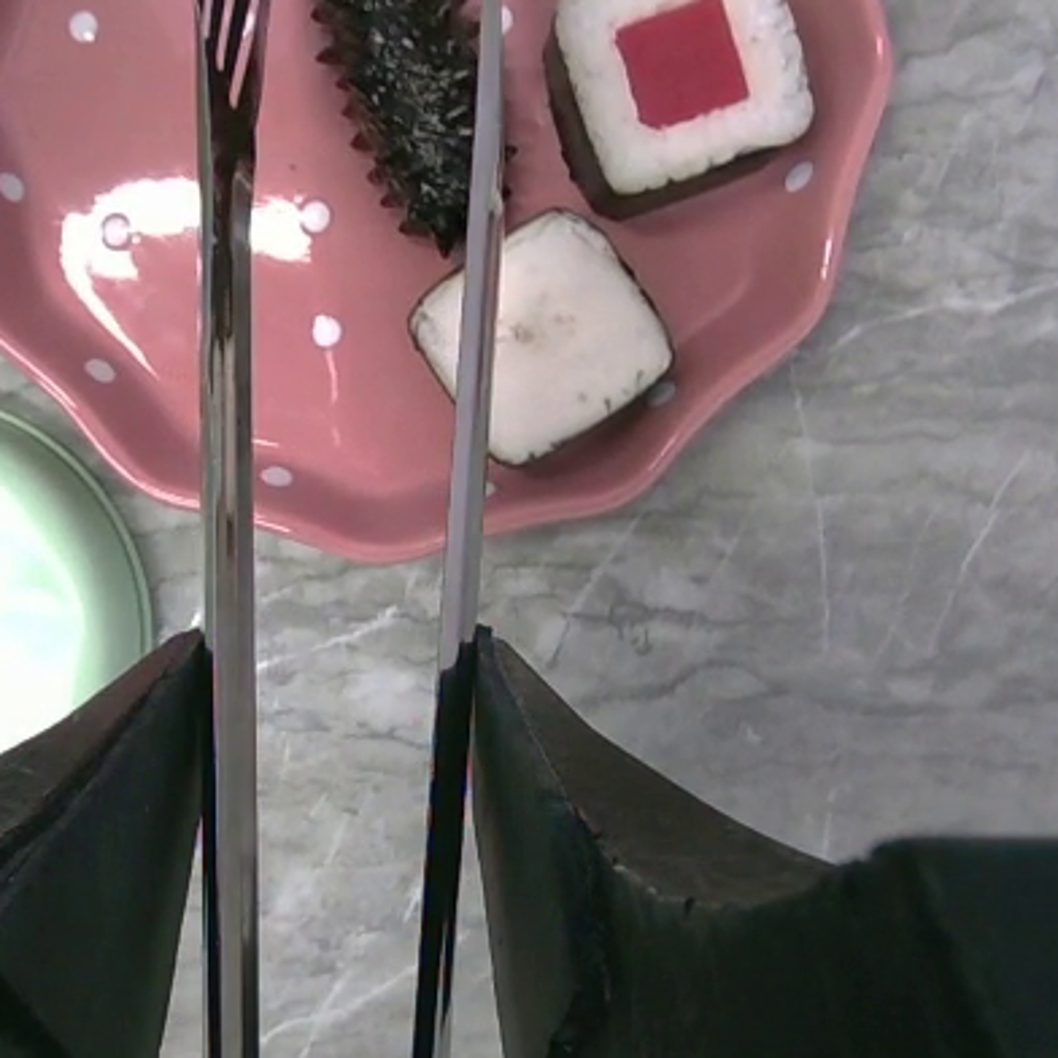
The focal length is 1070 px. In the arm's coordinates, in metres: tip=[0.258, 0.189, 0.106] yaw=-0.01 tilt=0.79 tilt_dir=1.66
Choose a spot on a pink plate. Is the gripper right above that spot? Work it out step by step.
Pink plate: pixel (49, 47)
Going straight down, the gripper lands at: (399, 568)
Error right in the image ≈ -0.075 m
Error up in the image ≈ 0.114 m
Image right, in the arm's axes = (cos(yaw), sin(yaw)) = (cos(-0.01), sin(-0.01)) = (1.000, -0.010)
Image up, in the arm's axes = (-sin(yaw), cos(yaw)) = (0.010, 1.000)
Move = error right × image right + error up × image up = -0.075 × (1.000, -0.010) + 0.114 × (0.010, 1.000) = (-0.074, 0.115) m
Goal = tip + move = (0.258, 0.189) + (-0.074, 0.115) = (0.184, 0.304) m
Distance to move = √((-0.074)² + 0.115²) = 0.137 m
Lined up (within 0.02 m)? 0.137 ≥ 0.02, so no
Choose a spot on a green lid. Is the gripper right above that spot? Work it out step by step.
Green lid: pixel (4, 587)
Going straight down, the gripper lands at: (399, 568)
Error right in the image ≈ -0.083 m
Error up in the image ≈ -0.002 m
Image right, in the arm's axes = (cos(yaw), sin(yaw)) = (cos(-0.01), sin(-0.01)) = (1.000, -0.010)
Image up, in the arm's axes = (-sin(yaw), cos(yaw)) = (0.010, 1.000)
Move = error right × image right + error up × image up = -0.083 × (1.000, -0.010) + (-0.002) × (0.010, 1.000) = (-0.083, -0.001) m
Goal = tip + move = (0.258, 0.189) + (-0.083, -0.001) = (0.175, 0.188) m
Distance to move = √((-0.083)² + (-0.001)²) = 0.083 m
Lined up (within 0.02 m)? 0.083 ≥ 0.02, so no
